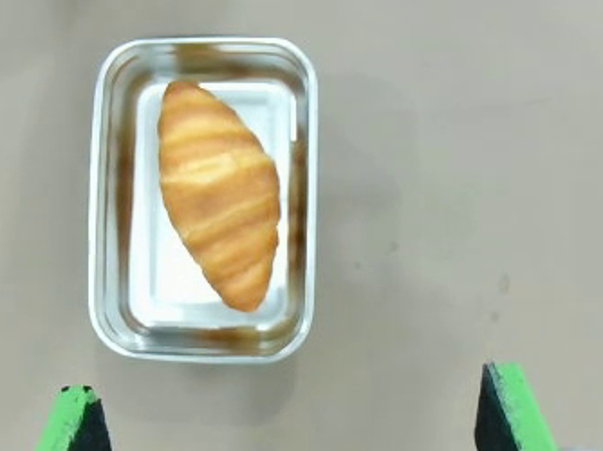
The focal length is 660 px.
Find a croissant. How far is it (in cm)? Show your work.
Position in the image: (217, 172)
Opposite edges: (219, 100), (219, 294)
Apparent size = 294 − 100 = 194 px
Real size ≈ 11.8 cm
Depth = focal length × real size / apparent size = 660 × 11.8 / 194 = 40.1 cm
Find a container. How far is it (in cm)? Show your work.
Position in the image: (154, 305)
Opposite edges: (200, 361), (204, 38)
Apparent size = √((204 − 200)² + (361 − 38)²) = 323 px
Real size ≈ 19.2 cm
Depth = focal length × real size / apparent size = 660 × 19.2 / 323 = 39.2 cm
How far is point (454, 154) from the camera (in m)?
0.416
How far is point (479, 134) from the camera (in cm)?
41.6
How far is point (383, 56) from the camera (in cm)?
41.7
